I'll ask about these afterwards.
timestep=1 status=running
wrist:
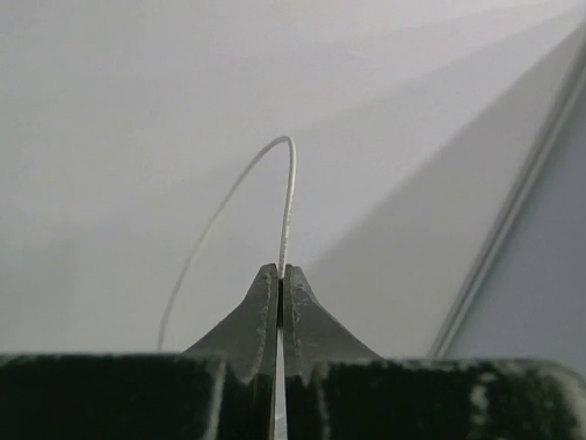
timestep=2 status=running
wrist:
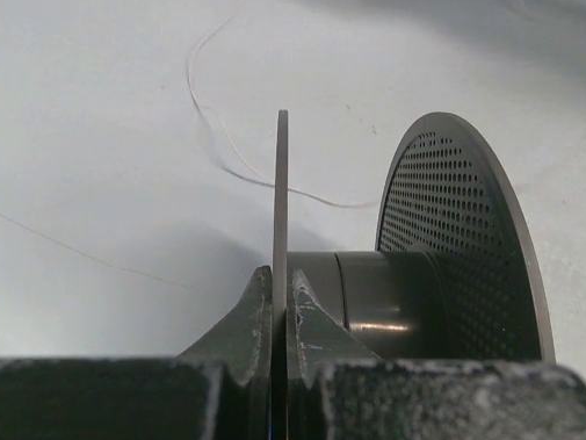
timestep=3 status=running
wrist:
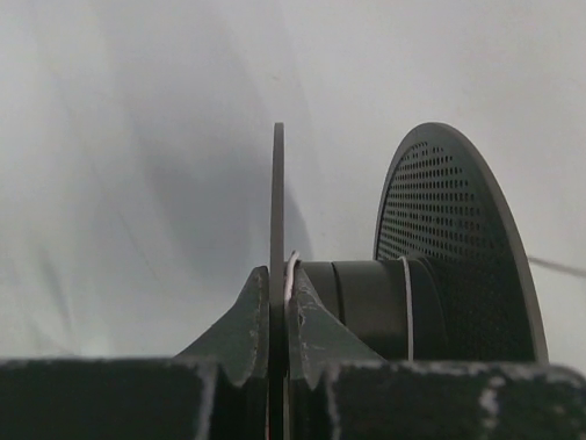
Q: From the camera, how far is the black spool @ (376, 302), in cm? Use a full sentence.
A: In this image, the depth of the black spool @ (376, 302) is roughly 17 cm.
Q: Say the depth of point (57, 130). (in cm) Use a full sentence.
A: In this image, the depth of point (57, 130) is roughly 32 cm.
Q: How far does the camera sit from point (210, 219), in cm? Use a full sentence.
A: The camera is separated from point (210, 219) by 34 cm.
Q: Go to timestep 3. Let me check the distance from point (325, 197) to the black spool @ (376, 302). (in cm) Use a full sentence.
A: The distance separating point (325, 197) and the black spool @ (376, 302) is roughly 20 cm.
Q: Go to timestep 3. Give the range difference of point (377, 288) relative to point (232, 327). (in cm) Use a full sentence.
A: Measured from the camera, point (377, 288) sits behind point (232, 327) by 8 cm.
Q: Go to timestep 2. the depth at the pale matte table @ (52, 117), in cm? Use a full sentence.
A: The pale matte table @ (52, 117) is at a depth of 38 cm.
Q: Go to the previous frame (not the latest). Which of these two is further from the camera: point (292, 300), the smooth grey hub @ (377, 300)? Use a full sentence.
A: Looking at point (292, 300) and the smooth grey hub @ (377, 300), the one further back is the smooth grey hub @ (377, 300).
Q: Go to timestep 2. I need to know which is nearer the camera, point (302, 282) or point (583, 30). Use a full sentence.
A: Checking point (302, 282) against point (583, 30), the one with less depth is point (302, 282).
